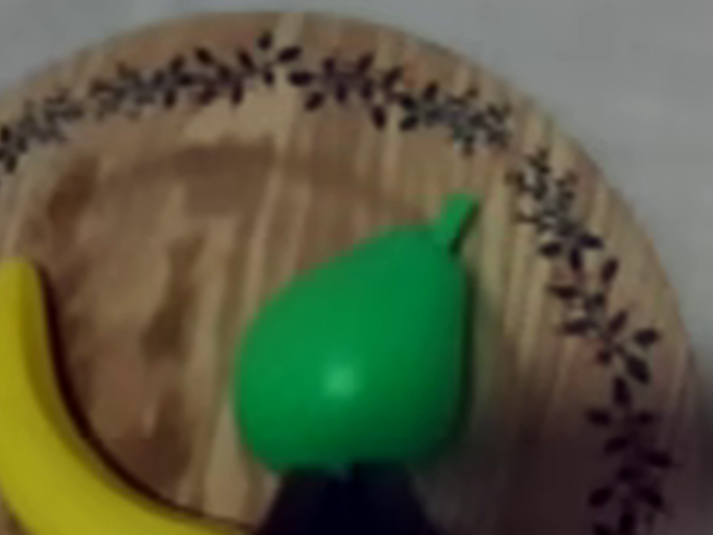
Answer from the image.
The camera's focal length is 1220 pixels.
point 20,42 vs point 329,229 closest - Point 329,229.
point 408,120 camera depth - 38 centimeters.
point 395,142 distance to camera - 38 centimeters.
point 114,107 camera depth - 41 centimeters.
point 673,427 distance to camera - 33 centimeters.
